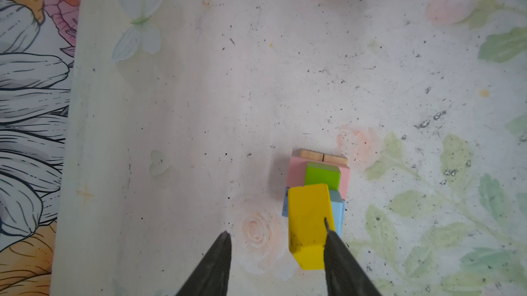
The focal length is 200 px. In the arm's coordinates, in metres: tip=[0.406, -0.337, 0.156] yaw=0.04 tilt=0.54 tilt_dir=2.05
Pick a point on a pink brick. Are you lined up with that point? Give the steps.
Pink brick: at (295, 172)
Going straight down, the gripper lands at: (289, 219)
Offset right in the picture ~ -0.008 m (measured parallel to the ground, though from here the point appears right of the landing spot)
Offset up in the picture ~ 0.014 m
Picture right, in the arm's axes = (cos(yaw), sin(yaw)) = (cos(0.04), sin(0.04)) = (0.999, 0.040)
Picture up, in the arm's axes = (-sin(yaw), cos(yaw)) = (-0.040, 0.999)
Move = offset right * picture right + offset up * picture up = -0.008 * (0.999, 0.040) + 0.014 * (-0.040, 0.999) = (-0.009, 0.014) m
New position = tip + move = (0.406, -0.337) + (-0.009, 0.014) = (0.397, -0.323) m
Length of the move = sqrt((-0.009)**2 + 0.014**2) = 0.017 m
Lined up (within 0.02 m)? 0.017 < 0.02, so yes
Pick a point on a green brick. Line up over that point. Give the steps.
Green brick: at (321, 173)
Going straight down, the gripper lands at: (289, 219)
Offset right in the picture ~ 0.018 m
Offset up in the picture ~ 0.019 m
Picture right, in the arm's axes = (cos(yaw), sin(yaw)) = (cos(0.04), sin(0.04)) = (0.999, 0.040)
Picture up, in the arm's axes = (-sin(yaw), cos(yaw)) = (-0.040, 0.999)
Move = offset right * picture right + offset up * picture up = 0.018 * (0.999, 0.040) + 0.019 * (-0.040, 0.999) = (0.017, 0.020) m
New position = tip + move = (0.406, -0.337) + (0.017, 0.020) = (0.423, -0.317) m
Length of the move = sqrt(0.017**2 + 0.020**2) = 0.026 m
Lined up before moving (within 0.02 m)? 0.026 >= 0.02, so no
